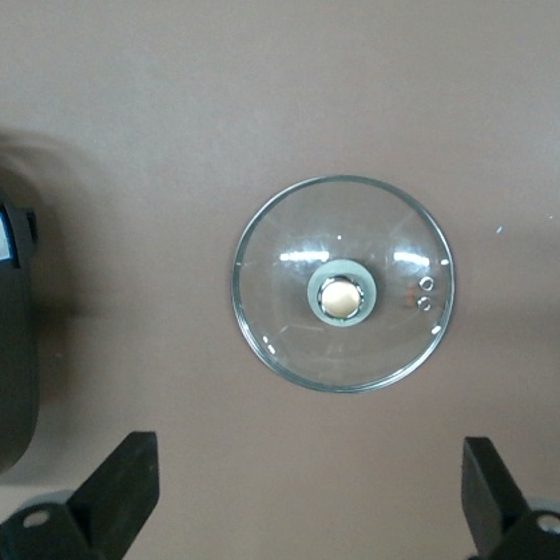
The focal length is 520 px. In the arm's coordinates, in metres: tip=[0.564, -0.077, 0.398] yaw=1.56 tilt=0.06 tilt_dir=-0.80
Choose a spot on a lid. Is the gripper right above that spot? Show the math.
Lid: pixel (344, 277)
Going straight down, the gripper lands at: (347, 288)
Gap right in the picture ≈ -0.003 m
Gap up in the picture ≈ 0.010 m
Picture right, in the arm's axes = (cos(yaw), sin(yaw)) = (cos(1.56), sin(1.56)) = (0.011, 1.000)
Picture up, in the arm's axes = (-sin(yaw), cos(yaw)) = (-1.000, 0.011)
Move = gap right * picture right + gap up * picture up = -0.003 * (0.011, 1.000) + 0.010 * (-1.000, 0.011) = (-0.010, -0.003) m
Target = tip + move = (0.564, -0.077) + (-0.010, -0.003) = (0.554, -0.080) m
Length of the move = sqrt((-0.010)^2 + (-0.003)^2) = 0.010 m
Lined up (within 0.02 m)? 0.010 < 0.02, so yes
